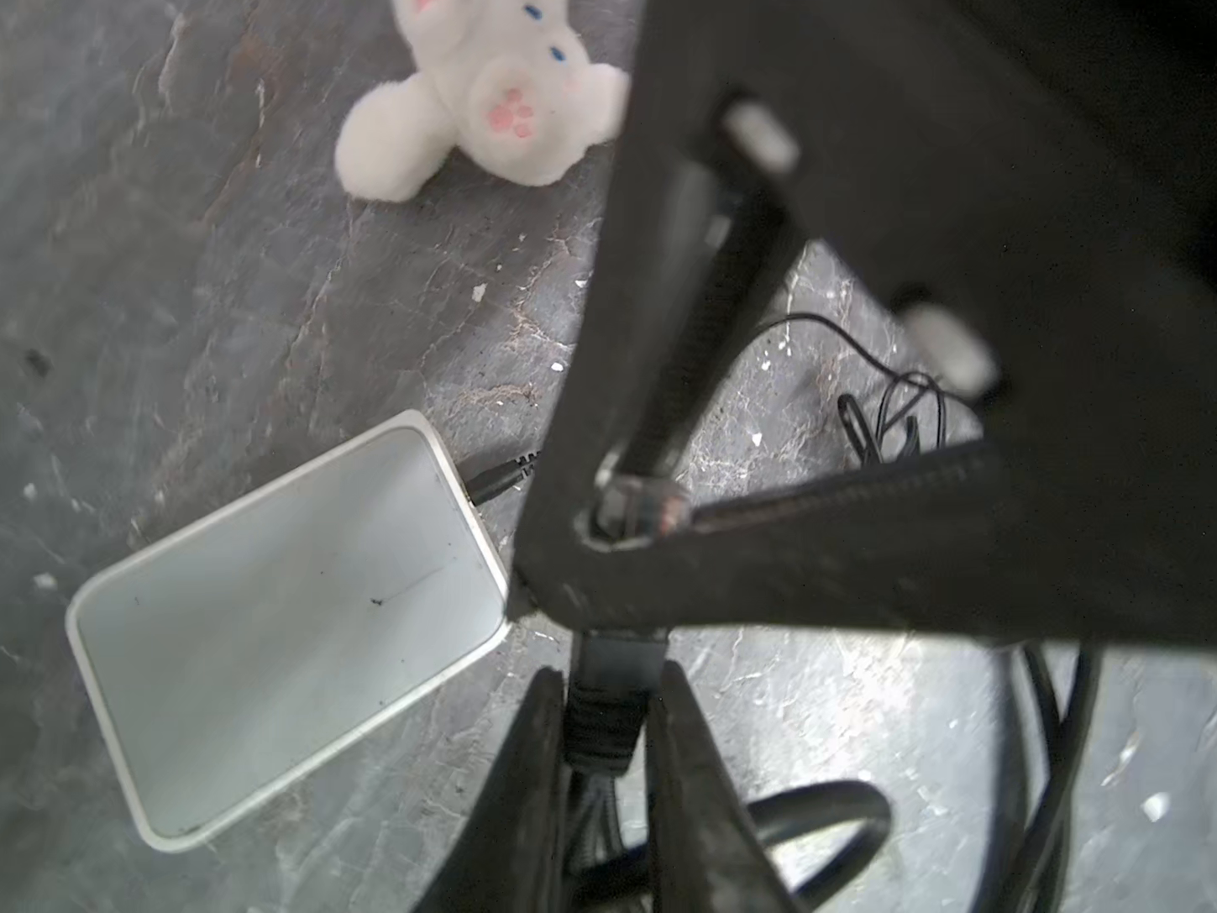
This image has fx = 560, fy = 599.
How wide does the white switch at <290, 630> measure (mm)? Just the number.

70

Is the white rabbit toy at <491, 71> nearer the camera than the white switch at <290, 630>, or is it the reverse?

white switch

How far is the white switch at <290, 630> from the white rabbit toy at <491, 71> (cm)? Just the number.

16.5

